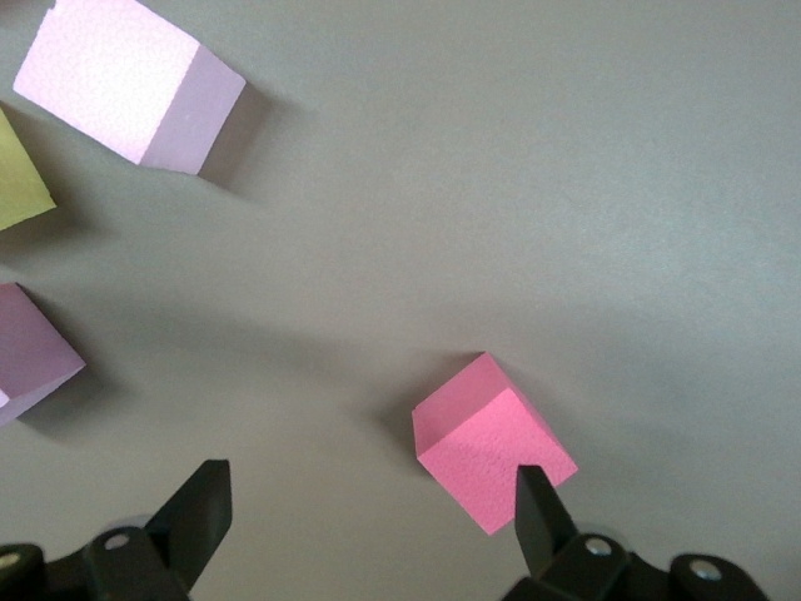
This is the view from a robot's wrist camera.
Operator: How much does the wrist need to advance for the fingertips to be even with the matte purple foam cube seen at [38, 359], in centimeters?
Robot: Around 10.2 cm.
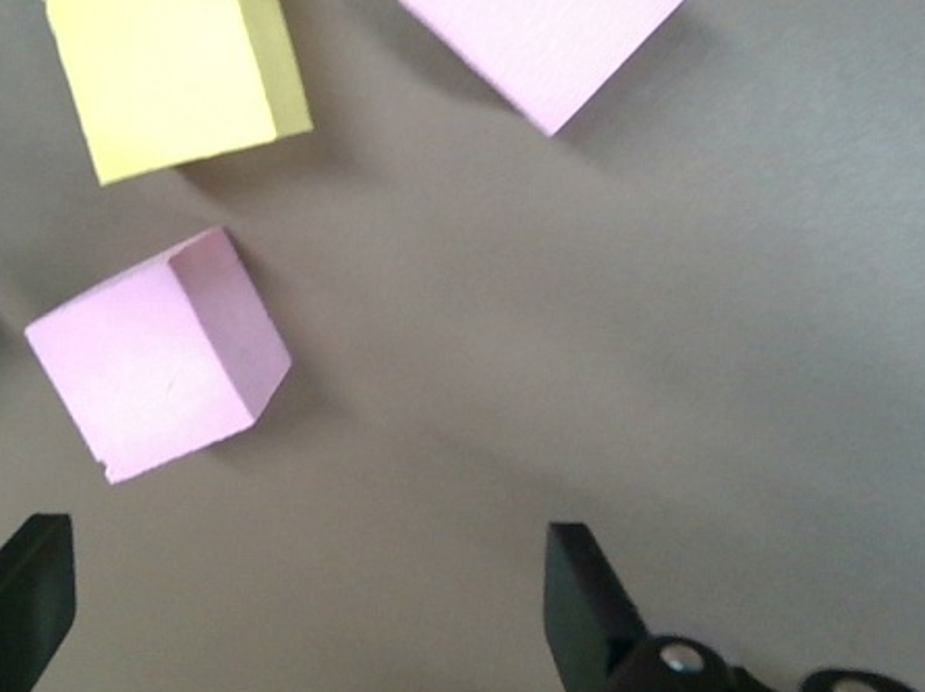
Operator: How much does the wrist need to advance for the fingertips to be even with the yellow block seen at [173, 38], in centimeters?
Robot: Around 8.8 cm.
